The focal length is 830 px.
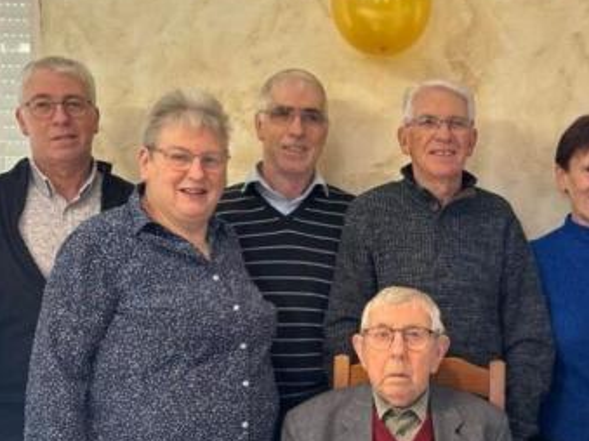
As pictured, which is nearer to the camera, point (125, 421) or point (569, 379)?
point (125, 421)

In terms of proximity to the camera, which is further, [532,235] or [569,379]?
[532,235]

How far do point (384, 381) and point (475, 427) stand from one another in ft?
0.75

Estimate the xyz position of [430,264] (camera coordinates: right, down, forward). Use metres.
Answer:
(0.34, 0.11, 2.04)

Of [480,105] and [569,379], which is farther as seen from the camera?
[480,105]

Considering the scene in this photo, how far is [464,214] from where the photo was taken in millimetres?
2102

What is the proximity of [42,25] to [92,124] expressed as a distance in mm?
567

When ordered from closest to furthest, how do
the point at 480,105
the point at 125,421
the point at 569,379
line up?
the point at 125,421, the point at 569,379, the point at 480,105

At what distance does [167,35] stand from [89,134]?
540 mm

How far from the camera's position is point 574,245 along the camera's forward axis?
213cm

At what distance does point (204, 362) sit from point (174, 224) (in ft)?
0.96

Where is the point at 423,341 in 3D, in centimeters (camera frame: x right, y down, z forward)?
(27, 26, 174)

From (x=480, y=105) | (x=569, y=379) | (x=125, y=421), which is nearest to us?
(x=125, y=421)

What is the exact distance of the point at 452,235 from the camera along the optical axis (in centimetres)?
207

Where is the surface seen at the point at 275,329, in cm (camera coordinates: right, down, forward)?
(-4, 24, 183)

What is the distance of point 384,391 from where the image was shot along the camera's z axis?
5.73 ft

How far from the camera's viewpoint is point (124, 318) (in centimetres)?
168

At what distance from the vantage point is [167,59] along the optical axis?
8.50 ft

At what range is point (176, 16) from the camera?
2.58 meters

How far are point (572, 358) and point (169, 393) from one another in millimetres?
1027

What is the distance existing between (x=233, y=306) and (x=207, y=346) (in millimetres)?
97

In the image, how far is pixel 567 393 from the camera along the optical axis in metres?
2.06

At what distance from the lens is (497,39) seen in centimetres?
253
